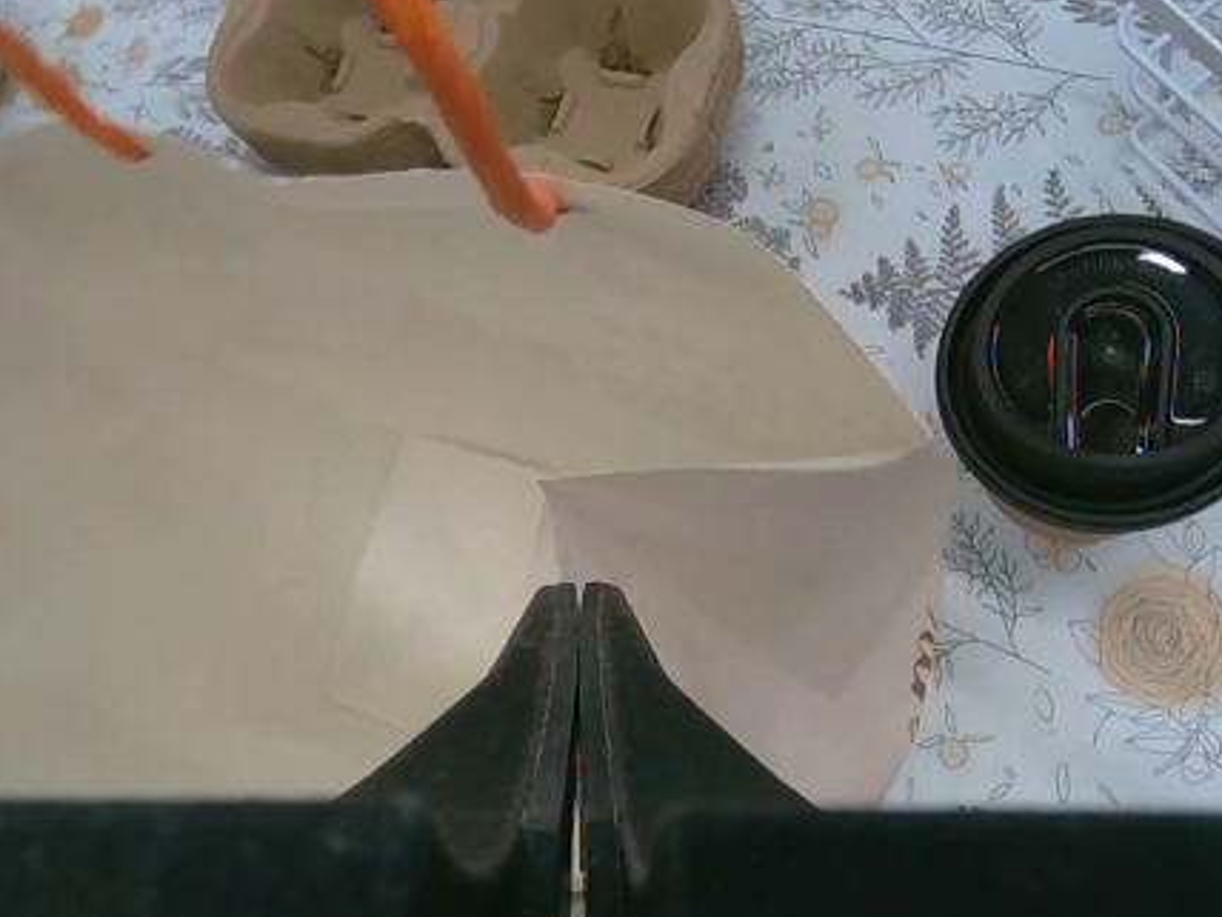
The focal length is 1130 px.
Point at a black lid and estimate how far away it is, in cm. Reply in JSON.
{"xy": [1114, 378], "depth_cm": 29.0}
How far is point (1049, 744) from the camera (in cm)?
36.5
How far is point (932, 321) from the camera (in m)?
0.412
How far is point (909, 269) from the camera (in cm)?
41.9
